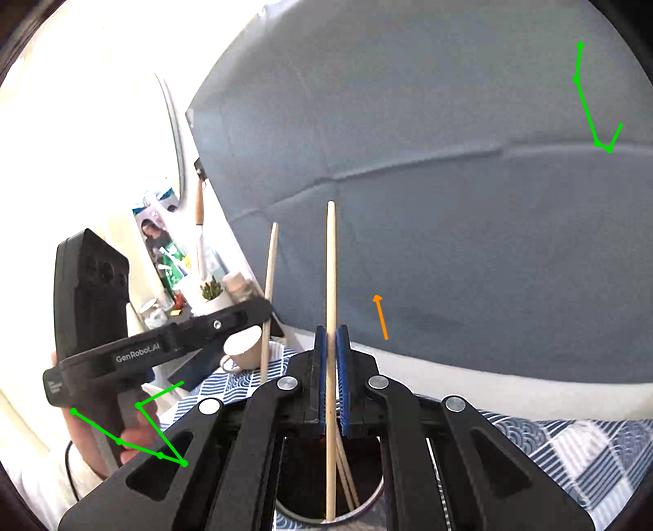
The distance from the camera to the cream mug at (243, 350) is 49.4 cm.
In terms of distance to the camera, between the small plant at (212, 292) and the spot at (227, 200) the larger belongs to the small plant at (212, 292).
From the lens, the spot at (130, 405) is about 10.7 cm away.
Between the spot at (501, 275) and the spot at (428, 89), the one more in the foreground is the spot at (428, 89).
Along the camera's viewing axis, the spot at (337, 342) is 11.4 cm out.
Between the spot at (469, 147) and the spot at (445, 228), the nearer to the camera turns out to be the spot at (469, 147).
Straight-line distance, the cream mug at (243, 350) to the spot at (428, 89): 53.5 cm.
